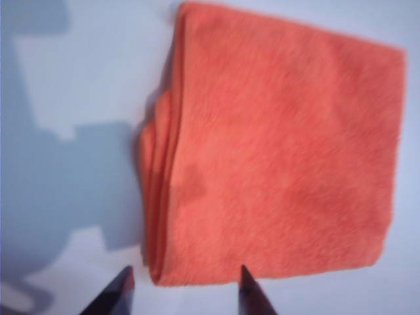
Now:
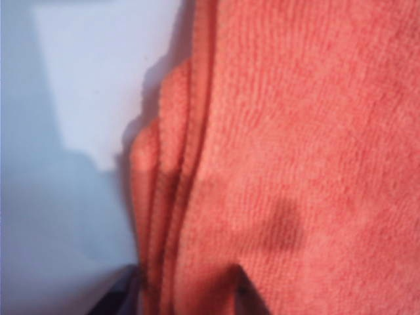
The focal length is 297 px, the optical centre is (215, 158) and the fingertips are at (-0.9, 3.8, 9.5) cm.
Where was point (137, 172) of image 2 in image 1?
[143, 149]
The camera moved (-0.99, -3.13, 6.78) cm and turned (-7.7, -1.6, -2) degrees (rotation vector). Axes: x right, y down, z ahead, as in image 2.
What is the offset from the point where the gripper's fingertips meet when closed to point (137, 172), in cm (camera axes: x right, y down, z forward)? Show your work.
Match in image 1: (143, 149)
Lens distortion: small
Without the rotation = (143, 149) rotated by (7.7, 1.6, 2) degrees = (152, 106)
Parallax in y = 106 - 172 = -66 px
Pixels from centre = 106 - 158 = -52 px
Depth = (focal length * move down - pixels from centre * move ahead) / parallax = (297 * (-3.13) - (-52) * 6.78) / (-66) = (-929.61 - (-352.56)) / (-66) = -577.05 / (-66) = 8.7 cm
Right of the camera = (x - centre x) * depth / focal length = (137 - 215) * 8.7 / 297 = -2.3 cm
Down from the camera = (y - centre y) * depth / focal length = (172 - 158) * 8.7 / 297 = 0.4 cm
From the fingertips = (right, down, depth) - fingertips = (-2.3, 0.4, 8.7) - (-0.9, 3.8, 9.5) = (-1.4, -3.4, -0.8) cm
Would closing now pinch that exact spot? no
